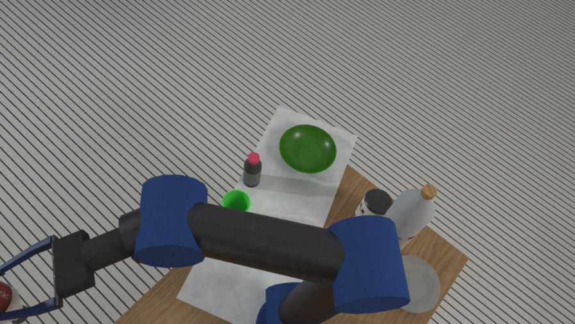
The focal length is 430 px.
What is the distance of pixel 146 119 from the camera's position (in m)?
2.235

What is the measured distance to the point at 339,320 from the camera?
104.8 centimetres

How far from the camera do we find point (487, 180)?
2.299 meters

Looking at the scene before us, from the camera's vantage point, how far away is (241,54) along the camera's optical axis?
2548mm

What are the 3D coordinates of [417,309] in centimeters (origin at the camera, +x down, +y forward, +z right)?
(36.5, 107.2, 32.3)

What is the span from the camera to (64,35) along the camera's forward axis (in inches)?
96.86

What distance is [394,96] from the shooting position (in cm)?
252.5

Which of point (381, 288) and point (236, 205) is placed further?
point (236, 205)

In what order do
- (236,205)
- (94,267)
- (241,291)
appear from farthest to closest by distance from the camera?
(236,205) > (241,291) > (94,267)

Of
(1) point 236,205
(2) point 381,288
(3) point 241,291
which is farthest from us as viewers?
(1) point 236,205

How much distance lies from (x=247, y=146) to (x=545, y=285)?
5.159 feet

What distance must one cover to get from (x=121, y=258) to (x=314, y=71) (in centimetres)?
204.5

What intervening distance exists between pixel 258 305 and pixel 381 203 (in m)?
0.394

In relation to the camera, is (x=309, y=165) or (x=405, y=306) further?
(x=309, y=165)

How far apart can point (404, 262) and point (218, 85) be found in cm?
160.1

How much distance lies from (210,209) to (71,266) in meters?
0.228

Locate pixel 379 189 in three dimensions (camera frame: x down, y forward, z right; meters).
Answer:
(0.072, 1.122, 0.238)

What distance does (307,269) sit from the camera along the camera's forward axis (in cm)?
61.9

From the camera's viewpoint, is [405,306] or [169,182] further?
[405,306]

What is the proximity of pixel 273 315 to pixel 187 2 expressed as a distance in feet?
7.646

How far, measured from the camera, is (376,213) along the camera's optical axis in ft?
3.574

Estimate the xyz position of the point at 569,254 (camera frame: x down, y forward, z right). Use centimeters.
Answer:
(45.6, 212.9, 138.5)

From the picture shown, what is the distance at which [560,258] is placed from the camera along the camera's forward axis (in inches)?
83.14
